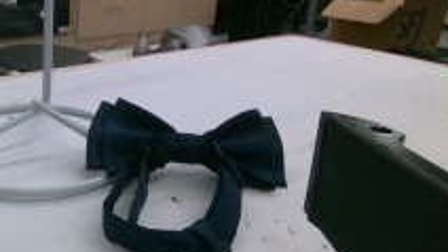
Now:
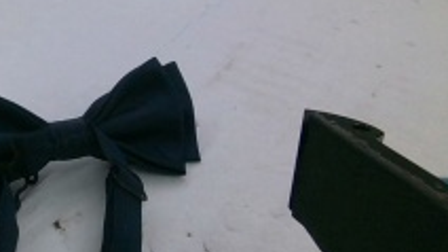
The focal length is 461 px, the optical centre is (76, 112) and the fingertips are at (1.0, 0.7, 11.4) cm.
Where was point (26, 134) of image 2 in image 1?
[161, 135]
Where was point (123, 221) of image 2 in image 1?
[229, 189]
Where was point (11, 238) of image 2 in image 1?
[143, 196]
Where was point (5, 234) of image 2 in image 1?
[141, 192]
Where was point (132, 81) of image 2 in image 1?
[239, 120]
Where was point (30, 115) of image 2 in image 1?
[166, 125]
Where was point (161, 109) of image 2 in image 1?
[260, 142]
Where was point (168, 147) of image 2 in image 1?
[262, 170]
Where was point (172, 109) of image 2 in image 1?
[267, 145]
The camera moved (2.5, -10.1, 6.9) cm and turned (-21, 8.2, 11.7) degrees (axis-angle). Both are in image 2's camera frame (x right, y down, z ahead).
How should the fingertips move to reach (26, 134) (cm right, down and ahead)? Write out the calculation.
Same point in image 1: (161, 135)
Lens distortion: small
Corrected for the turn = (161, 135) rotated by (21, -8.2, -11.7) degrees = (82, -49)
Disparity in y = -49 - 134 = -183 px
Pixels from centre = -49 - 112 = -161 px
Depth = (focal length * move down - pixels from centre * move ahead) / disparity = (461 * (-10.1) - (-161) * 6.9) / (-183) = (-4656.1 - (-1110.9)) / (-183) = -3545.2 / (-183) = 19.4 cm
Right of the camera = (x - centre x) * depth / focal length = (26 - 76) * 19.4 / 461 = -2.1 cm
Down from the camera = (y - centre y) * depth / focal length = (134 - 112) * 19.4 / 461 = 0.9 cm
From the fingertips = (right, down, depth) - fingertips = (-2.1, 0.9, 19.4) - (1.0, 0.7, 11.4) = (-3.1, 0.2, 8.0) cm
Is that point where the fingertips would close? no
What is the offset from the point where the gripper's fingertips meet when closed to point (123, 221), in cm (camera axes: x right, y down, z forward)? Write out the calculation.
Same point in image 1: (229, 189)
Lens distortion: small
Corrected for the turn = (229, 189) rotated by (21, -8.2, -11.7) degrees = (155, -6)
Disparity in y = -6 - 221 = -227 px
Pixels from centre = -6 - 112 = -118 px
Depth = (focal length * move down - pixels from centre * move ahead) / disparity = (461 * (-10.1) - (-118) * 6.9) / (-227) = (-4656.1 - (-814.2)) / (-227) = -3841.9 / (-227) = 16.9 cm
Right of the camera = (x - centre x) * depth / focal length = (123 - 76) * 16.9 / 461 = 1.7 cm
Down from the camera = (y - centre y) * depth / focal length = (221 - 112) * 16.9 / 461 = 4.0 cm
From the fingertips = (right, down, depth) - fingertips = (1.7, 4.0, 16.9) - (1.0, 0.7, 11.4) = (0.7, 3.3, 5.5) cm
Is that point where the fingertips would close? no
